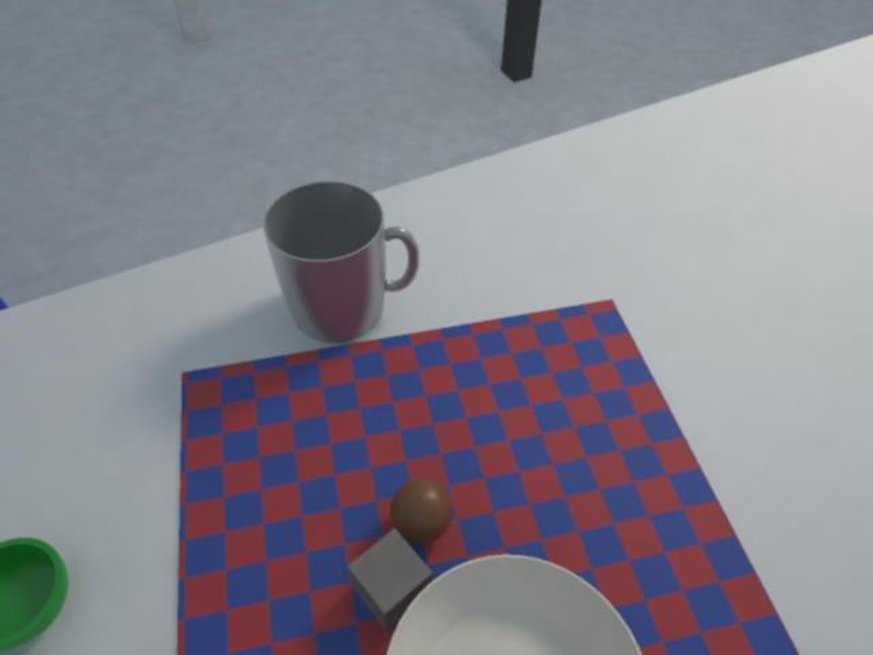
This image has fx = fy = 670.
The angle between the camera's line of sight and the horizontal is 51 degrees.
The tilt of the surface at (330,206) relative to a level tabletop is 89 degrees.
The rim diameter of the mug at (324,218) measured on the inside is 8.9 centimeters.
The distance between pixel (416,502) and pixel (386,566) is 4.4 centimeters.
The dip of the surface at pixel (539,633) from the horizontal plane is 0 degrees.
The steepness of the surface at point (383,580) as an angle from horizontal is 0 degrees.
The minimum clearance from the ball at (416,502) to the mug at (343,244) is 14.9 centimeters.
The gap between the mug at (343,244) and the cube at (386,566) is 18.2 centimeters.
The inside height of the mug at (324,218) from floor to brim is 9.8 centimeters.
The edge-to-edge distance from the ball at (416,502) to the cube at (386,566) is 0.4 centimeters.
